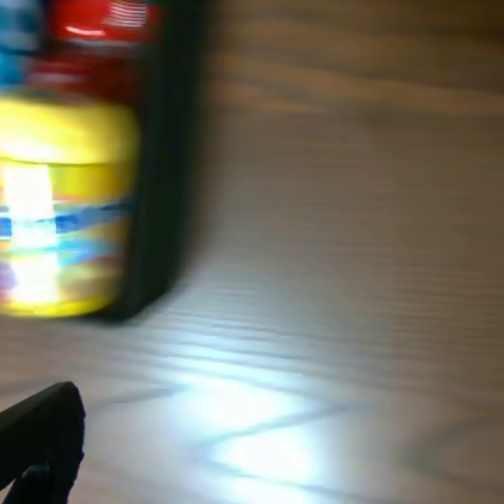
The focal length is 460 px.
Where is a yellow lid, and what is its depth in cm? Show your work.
Location: (30, 125)
Edges: (48, 163), (53, 92)
Apparent size = sqrt((53 - 48)**2 + (163 - 92)**2) = 71 px
Physical size ~ 2.9 cm
Depth = focal length * physical size / apparent size = 460 * 2.9 / 71 = 18.8 cm
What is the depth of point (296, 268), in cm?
27.9
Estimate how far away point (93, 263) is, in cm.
19.7
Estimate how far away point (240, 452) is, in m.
0.299
